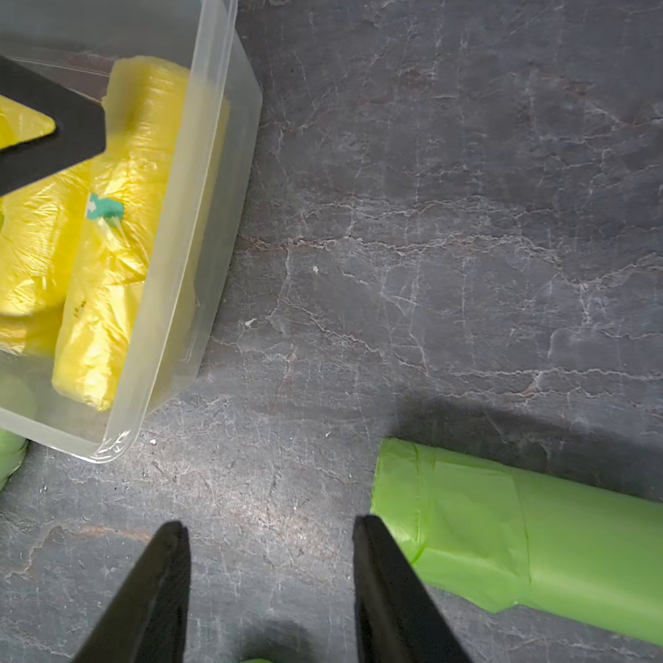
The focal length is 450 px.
### Tell me how far the end effector's fingertips are from the green roll located at <504, 535>. (Unit: cm) Roughly is fine.
14cm

